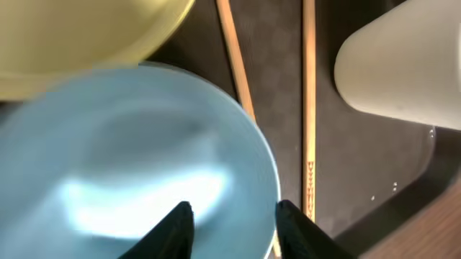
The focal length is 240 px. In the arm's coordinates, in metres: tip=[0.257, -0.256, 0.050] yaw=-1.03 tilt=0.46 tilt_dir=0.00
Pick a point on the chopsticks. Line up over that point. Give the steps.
Chopsticks: at (308, 108)
Spot straight below the gripper: (212, 183)
Offset right in the picture: about 0.067 m
Offset up in the picture: about 0.045 m
Picture right, in the arm's axes = (cos(yaw), sin(yaw)) = (cos(-1.03), sin(-1.03)) = (0.515, -0.857)
Picture up, in the arm's axes = (-sin(yaw), cos(yaw)) = (0.857, 0.515)
Move = offset right * picture right + offset up * picture up = 0.067 * (0.515, -0.857) + 0.045 * (0.857, 0.515) = (0.073, -0.034) m
Goal = tip + move = (0.257, -0.256) + (0.073, -0.034) = (0.330, -0.290) m
Length of the move = sqrt(0.073^2 + (-0.034)^2) = 0.081 m
Already lined up (within 0.02 m)? 0.081 >= 0.02, so no
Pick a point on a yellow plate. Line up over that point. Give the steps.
Yellow plate: at (72, 36)
Spot straight below the gripper: (212, 183)
Offset right in the picture: about -0.074 m
Offset up in the picture: about 0.081 m
Picture right, in the arm's axes = (cos(yaw), sin(yaw)) = (cos(-1.03), sin(-1.03)) = (0.515, -0.857)
Picture up, in the arm's axes = (-sin(yaw), cos(yaw)) = (0.857, 0.515)
Move = offset right * picture right + offset up * picture up = -0.074 * (0.515, -0.857) + 0.081 * (0.857, 0.515) = (0.031, 0.105) m
Goal = tip + move = (0.257, -0.256) + (0.031, 0.105) = (0.288, -0.151) m
Length of the move = sqrt(0.031^2 + 0.105^2) = 0.109 m
Already lined up (within 0.02 m)? 0.109 >= 0.02, so no
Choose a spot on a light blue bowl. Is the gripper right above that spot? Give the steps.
Light blue bowl: at (130, 165)
Spot straight below the gripper: (212, 183)
Offset right in the picture: about -0.044 m
Offset up in the picture: about 0.012 m
Picture right, in the arm's axes = (cos(yaw), sin(yaw)) = (cos(-1.03), sin(-1.03)) = (0.515, -0.857)
Picture up, in the arm's axes = (-sin(yaw), cos(yaw)) = (0.857, 0.515)
Move = offset right * picture right + offset up * picture up = -0.044 * (0.515, -0.857) + 0.012 * (0.857, 0.515) = (-0.012, 0.044) m
Goal = tip + move = (0.257, -0.256) + (-0.012, 0.044) = (0.245, -0.212) m
Length of the move = sqrt((-0.012)^2 + 0.044^2) = 0.046 m
Lined up (within 0.02 m)? 0.046 >= 0.02, so no
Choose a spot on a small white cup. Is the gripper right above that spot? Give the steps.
Small white cup: at (396, 65)
Spot straight below the gripper: (212, 183)
Offset right in the picture: about 0.081 m
Offset up in the picture: about 0.065 m
Picture right, in the arm's axes = (cos(yaw), sin(yaw)) = (cos(-1.03), sin(-1.03)) = (0.515, -0.857)
Picture up, in the arm's axes = (-sin(yaw), cos(yaw)) = (0.857, 0.515)
Move = offset right * picture right + offset up * picture up = 0.081 * (0.515, -0.857) + 0.065 * (0.857, 0.515) = (0.097, -0.036) m
Goal = tip + move = (0.257, -0.256) + (0.097, -0.036) = (0.354, -0.292) m
Length of the move = sqrt(0.097^2 + (-0.036)^2) = 0.103 m
Lined up (within 0.02 m)? 0.103 >= 0.02, so no
